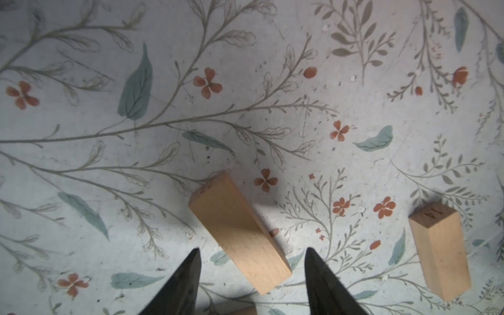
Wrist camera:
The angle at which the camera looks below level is 74 deg.
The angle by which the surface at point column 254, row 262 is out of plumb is 89 deg.
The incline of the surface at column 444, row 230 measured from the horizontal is 1 deg.
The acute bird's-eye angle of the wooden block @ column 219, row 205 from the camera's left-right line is 57 deg.
